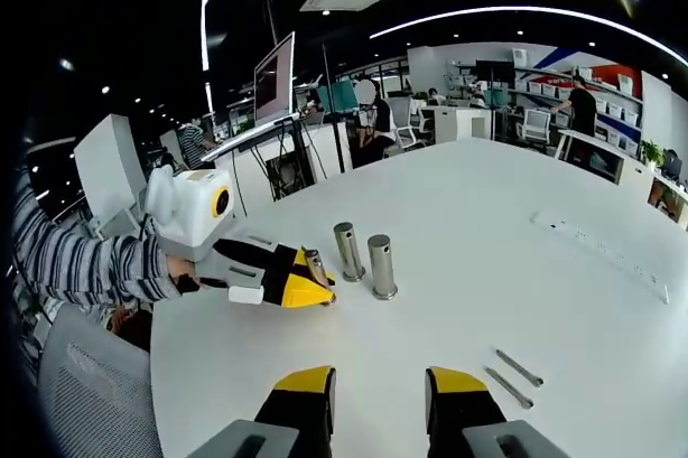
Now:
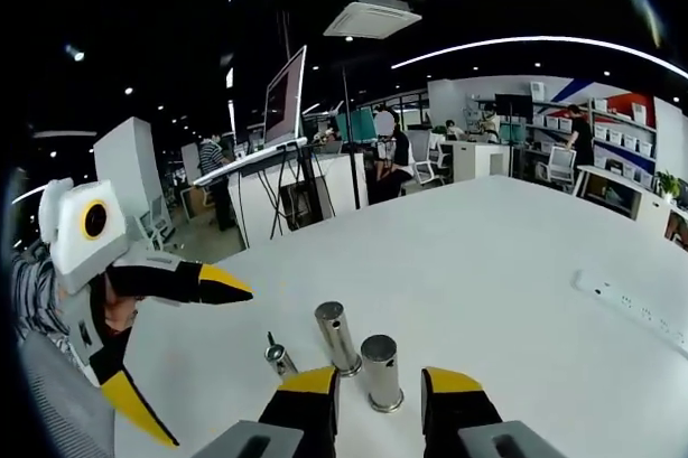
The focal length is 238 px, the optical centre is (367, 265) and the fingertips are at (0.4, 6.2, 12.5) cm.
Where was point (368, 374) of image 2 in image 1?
[372, 269]
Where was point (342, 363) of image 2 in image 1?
[352, 272]
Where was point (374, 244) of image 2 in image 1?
[365, 197]
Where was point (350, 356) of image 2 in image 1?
[357, 267]
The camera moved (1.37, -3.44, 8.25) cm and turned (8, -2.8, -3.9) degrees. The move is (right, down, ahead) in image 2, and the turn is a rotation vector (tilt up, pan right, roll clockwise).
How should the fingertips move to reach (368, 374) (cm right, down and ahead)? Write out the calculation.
Same point in image 1: (372, 269)
Lens distortion: too large to triangulate
Estimated depth ≈ 12.3 cm
Right of the camera ≈ 0.1 cm
Down from the camera ≈ 6.1 cm
From the fingertips = (right, down, depth) - fingertips = (0.1, 6.1, 12.3) - (0.4, 6.2, 12.5) = (-0.3, -0.1, -0.2) cm
Is that point where the fingertips would close? yes
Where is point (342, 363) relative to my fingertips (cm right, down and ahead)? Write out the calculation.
Same point in image 1: (352, 272)
Lens distortion: too large to triangulate
Estimated depth ≈ 16.8 cm
Right of the camera ≈ -1.9 cm
Down from the camera ≈ 7.4 cm
From the fingertips = (right, down, depth) - fingertips = (-1.9, 7.4, 16.8) - (0.4, 6.2, 12.5) = (-2.3, 1.2, 4.3) cm
Is that point where the fingertips would close? no
